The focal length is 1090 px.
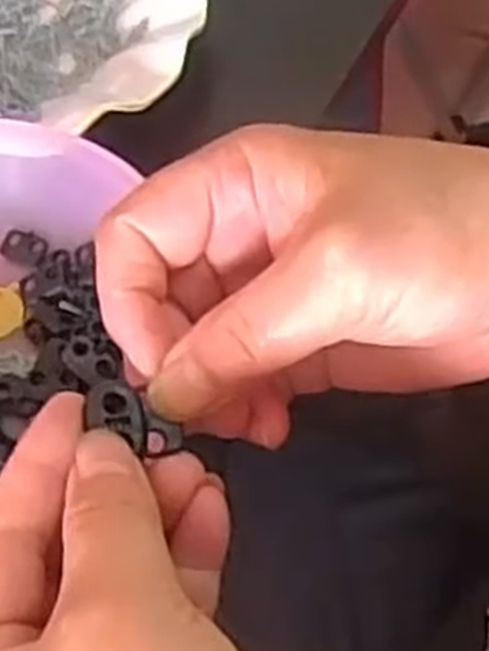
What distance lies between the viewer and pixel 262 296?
0.849 feet

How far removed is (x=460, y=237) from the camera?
0.850 feet

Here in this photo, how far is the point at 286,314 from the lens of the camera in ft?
0.846

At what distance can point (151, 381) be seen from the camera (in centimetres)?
27.2

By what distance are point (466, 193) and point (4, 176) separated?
0.205 m

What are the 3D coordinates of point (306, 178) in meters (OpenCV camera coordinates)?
(0.015, -0.037, 0.274)

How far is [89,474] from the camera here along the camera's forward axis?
251 millimetres

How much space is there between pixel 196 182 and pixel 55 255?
0.131 meters

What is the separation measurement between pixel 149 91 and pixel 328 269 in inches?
7.69

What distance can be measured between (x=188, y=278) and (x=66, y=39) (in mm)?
220

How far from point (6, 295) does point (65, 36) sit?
0.461ft

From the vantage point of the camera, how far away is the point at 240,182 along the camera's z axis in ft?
0.916

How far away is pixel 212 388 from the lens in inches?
10.56

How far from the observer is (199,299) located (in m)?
0.297

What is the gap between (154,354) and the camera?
27.0 centimetres

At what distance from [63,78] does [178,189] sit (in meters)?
0.203

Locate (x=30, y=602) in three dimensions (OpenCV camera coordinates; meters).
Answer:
(-0.047, 0.060, 0.240)

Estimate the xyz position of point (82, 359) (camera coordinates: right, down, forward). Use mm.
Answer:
(-54, 11, 362)
